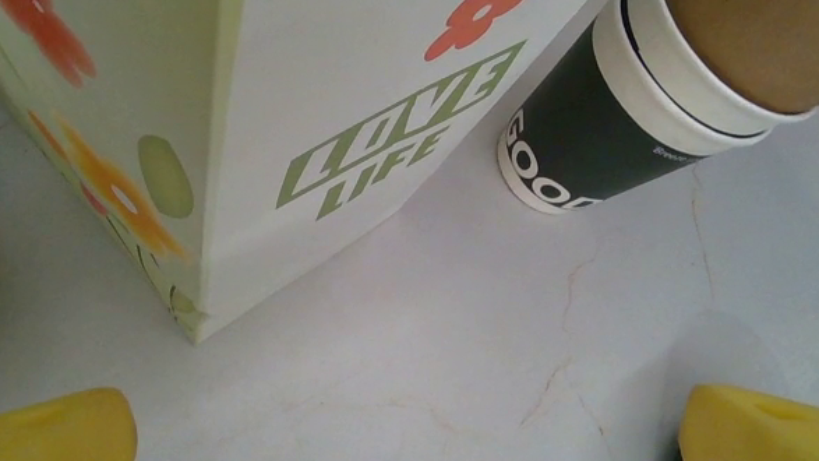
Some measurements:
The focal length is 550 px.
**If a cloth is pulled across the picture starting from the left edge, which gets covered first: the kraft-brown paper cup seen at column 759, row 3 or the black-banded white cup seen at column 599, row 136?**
the black-banded white cup

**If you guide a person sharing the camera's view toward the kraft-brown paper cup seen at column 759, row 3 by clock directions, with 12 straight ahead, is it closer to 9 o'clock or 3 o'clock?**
3 o'clock

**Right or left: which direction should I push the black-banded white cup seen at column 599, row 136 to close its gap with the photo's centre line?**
left

